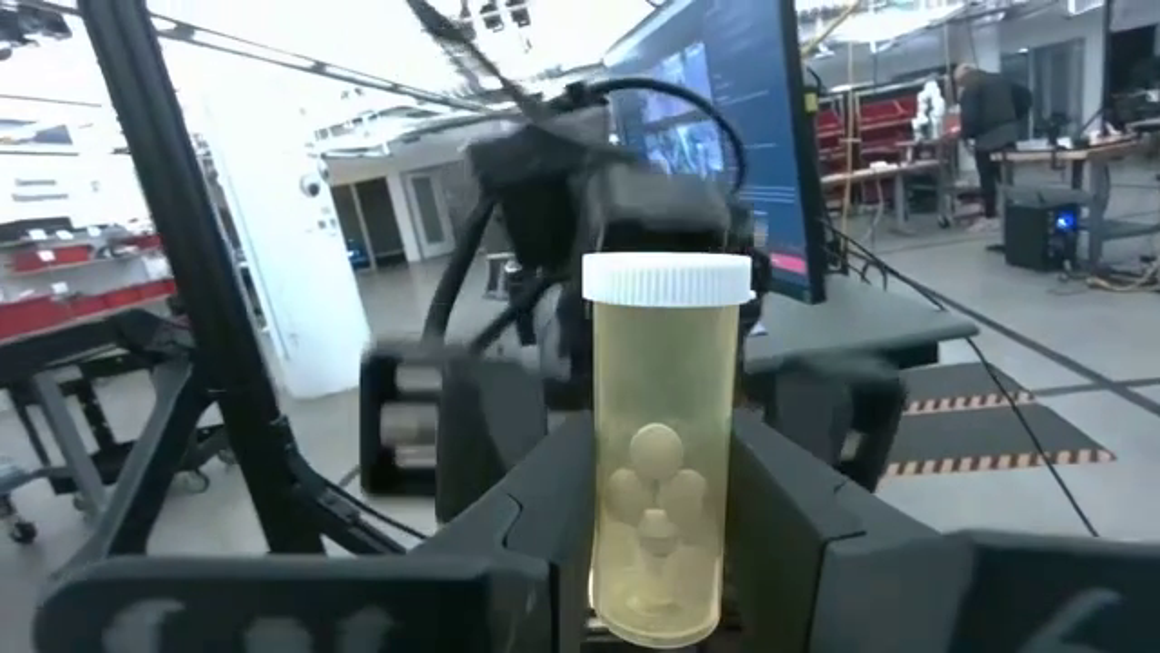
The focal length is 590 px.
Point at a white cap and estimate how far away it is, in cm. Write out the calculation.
Location: (649, 280)
Edges: (582, 280), (751, 280)
Apparent size = 751 - 582 = 169 px
True size: about 2.6 cm
Distance from the camera = focal length * true size / apparent size = 590 * 2.6 / 169 = 9.1 cm
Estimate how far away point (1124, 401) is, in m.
2.325
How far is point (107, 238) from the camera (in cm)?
344.2
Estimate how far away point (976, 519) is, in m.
1.807
